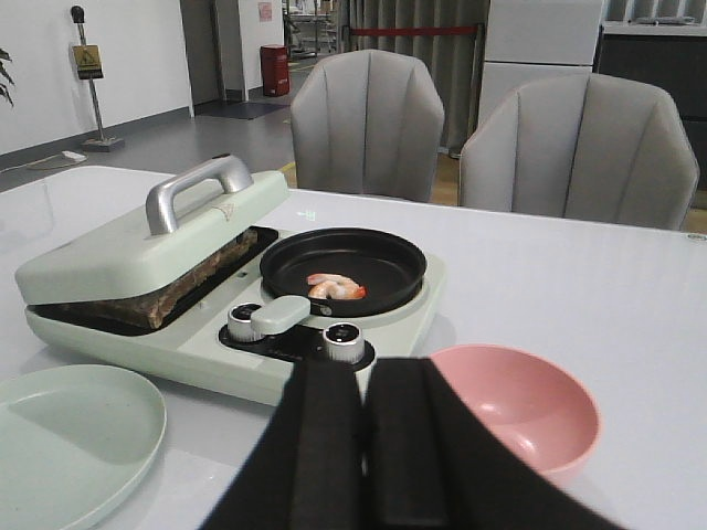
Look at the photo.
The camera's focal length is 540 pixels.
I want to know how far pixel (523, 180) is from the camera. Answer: 50.2 inches
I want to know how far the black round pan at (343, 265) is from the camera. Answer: 22.7 inches
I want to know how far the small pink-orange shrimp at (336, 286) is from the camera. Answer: 19.8 inches
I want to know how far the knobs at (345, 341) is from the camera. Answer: 16.1 inches
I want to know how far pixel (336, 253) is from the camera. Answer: 23.6 inches
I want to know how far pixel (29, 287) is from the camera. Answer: 18.5 inches
